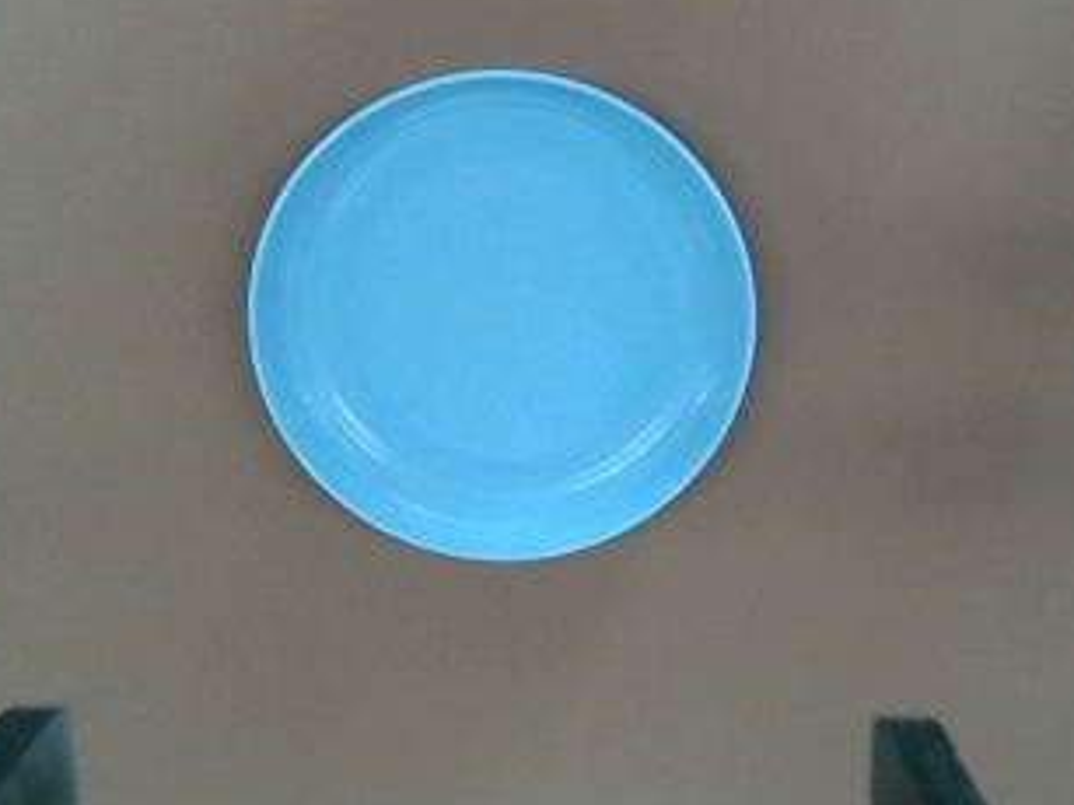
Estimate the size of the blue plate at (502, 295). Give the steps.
True size ≈ 19.9 cm
Edge pixels: (250, 315), (753, 315)
Size in the image = 753 − 250 = 503 px
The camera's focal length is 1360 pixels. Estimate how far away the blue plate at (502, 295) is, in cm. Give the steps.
Distance = focal length × true size ÷ size in the image = 1360 × 19.9 ÷ 503 = 53.8 cm
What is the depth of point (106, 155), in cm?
54.2
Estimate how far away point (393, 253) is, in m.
0.542
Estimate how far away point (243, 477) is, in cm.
57.0
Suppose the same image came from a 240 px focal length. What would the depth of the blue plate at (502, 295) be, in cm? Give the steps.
Distance = focal length × true size ÷ size in the image = 240 × 19.9 ÷ 503 = 9.5 cm
